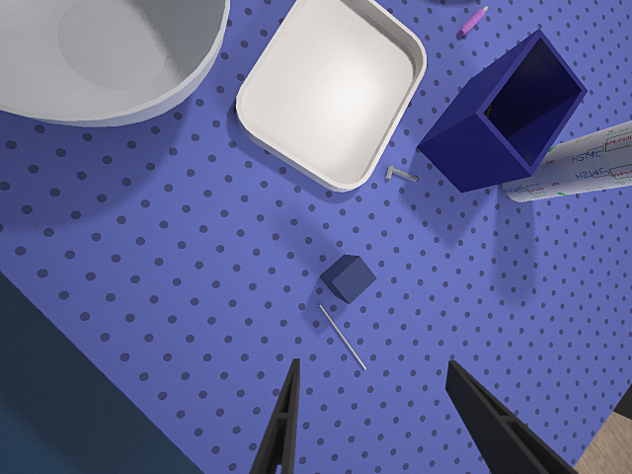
The camera sees the bin located at (513, 114) at a depth of 31 cm.
The distance from the camera to the plug located at (472, 21) is 31 cm.
From the viewpoint of this photo, the tray located at (332, 89) is 27 cm away.
The block located at (348, 277) has a depth from the camera of 23 cm.
The scene depth at the bowl located at (105, 57) is 22 cm.
The can located at (580, 166) sits 24 cm from the camera.
The hex key located at (399, 173) is at a depth of 28 cm.
The bowl located at (105, 57) and the plug located at (472, 21) are 37 cm apart.
